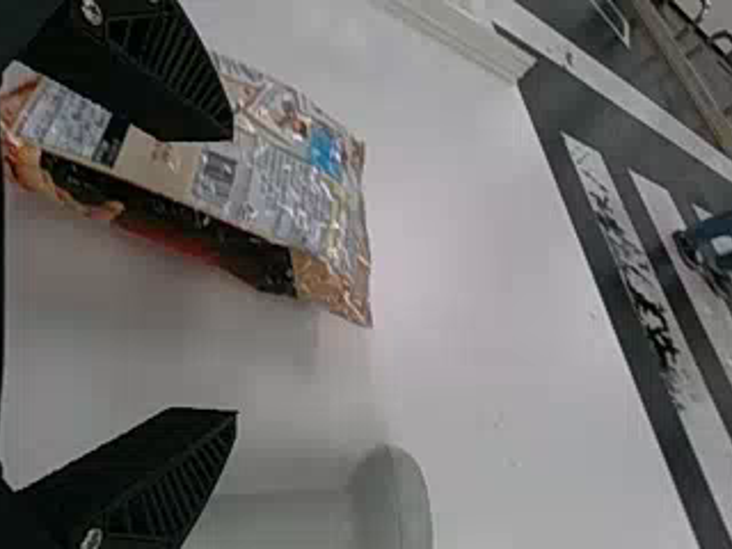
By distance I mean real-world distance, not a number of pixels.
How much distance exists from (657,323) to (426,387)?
2.409m

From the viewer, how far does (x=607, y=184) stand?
2.824m

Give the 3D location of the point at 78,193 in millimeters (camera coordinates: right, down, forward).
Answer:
(-131, -38, 243)

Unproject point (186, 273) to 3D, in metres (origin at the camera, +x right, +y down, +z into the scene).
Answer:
(-0.101, -0.001, 0.295)

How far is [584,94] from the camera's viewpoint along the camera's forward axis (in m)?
3.409

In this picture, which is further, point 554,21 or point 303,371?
point 554,21

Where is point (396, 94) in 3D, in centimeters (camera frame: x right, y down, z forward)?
(3.3, -18.9, 52.0)

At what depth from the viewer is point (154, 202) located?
0.833ft

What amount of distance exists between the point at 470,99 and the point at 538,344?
0.331 meters

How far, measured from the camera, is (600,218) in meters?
2.522

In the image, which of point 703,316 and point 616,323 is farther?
point 703,316

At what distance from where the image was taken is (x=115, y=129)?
0.244m

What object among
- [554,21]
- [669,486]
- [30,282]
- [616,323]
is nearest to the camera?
[30,282]

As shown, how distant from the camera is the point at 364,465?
0.962 feet

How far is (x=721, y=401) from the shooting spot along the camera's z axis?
7.513 ft

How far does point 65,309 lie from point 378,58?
40.8cm

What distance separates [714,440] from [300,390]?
2.486m

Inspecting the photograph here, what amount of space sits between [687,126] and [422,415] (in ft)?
19.684

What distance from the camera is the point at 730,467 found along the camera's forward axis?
79.76 inches

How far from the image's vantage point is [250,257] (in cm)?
28.0

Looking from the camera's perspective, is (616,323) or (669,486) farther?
(616,323)

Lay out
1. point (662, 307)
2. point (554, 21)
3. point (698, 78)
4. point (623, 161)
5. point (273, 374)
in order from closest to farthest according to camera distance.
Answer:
point (273, 374) < point (662, 307) < point (623, 161) < point (554, 21) < point (698, 78)

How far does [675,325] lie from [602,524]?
2.479m
